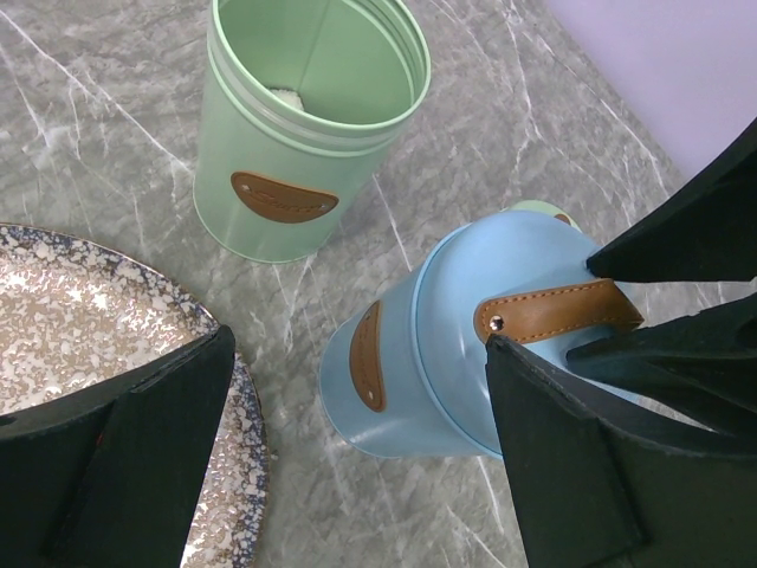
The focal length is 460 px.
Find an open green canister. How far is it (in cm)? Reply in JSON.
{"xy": [309, 131], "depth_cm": 19.7}
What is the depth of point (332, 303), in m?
0.337
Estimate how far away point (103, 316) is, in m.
0.267
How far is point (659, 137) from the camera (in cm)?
59.1
